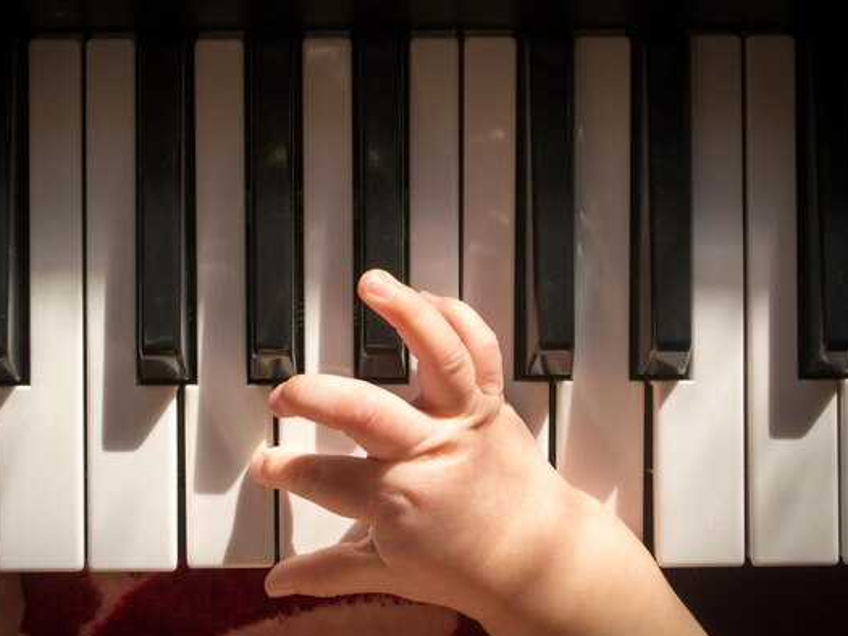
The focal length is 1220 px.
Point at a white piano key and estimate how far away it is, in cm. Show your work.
Pixel: (115, 347)
Edge pixels: (100, 42), (134, 565)
Span in pixels = √((134 - 100)² + (565 - 42)²) = 524 px
Actual span ≈ 13.2 cm
Depth = focal length × actual span / span in pixels = 1220 × 13.2 / 524 = 30.7 cm
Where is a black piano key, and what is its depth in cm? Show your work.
Pixel: (165, 210)
Edge pixels: (165, 36), (165, 381)
Span in pixels = 381 - 36 = 345 px
Actual span ≈ 8.4 cm
Depth = focal length × actual span / span in pixels = 1220 × 8.4 / 345 = 29.7 cm
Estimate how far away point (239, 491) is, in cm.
30.9
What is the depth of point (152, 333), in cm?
29.7
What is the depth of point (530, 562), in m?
0.296
